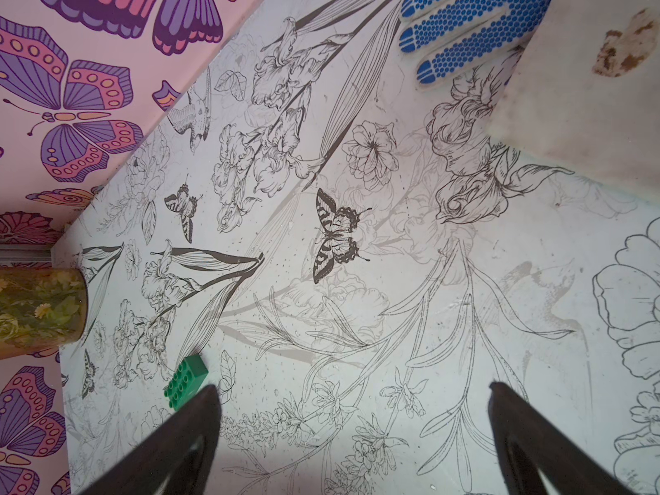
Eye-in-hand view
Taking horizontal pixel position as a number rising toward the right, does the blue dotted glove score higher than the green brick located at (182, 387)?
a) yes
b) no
a
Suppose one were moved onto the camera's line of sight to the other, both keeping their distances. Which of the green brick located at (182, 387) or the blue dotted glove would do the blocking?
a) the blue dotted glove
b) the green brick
a
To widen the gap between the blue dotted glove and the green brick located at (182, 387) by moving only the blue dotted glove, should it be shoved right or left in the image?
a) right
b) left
a
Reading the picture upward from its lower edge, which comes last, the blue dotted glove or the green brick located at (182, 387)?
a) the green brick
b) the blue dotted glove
b
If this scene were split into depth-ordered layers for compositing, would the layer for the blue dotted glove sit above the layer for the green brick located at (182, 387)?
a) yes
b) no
a
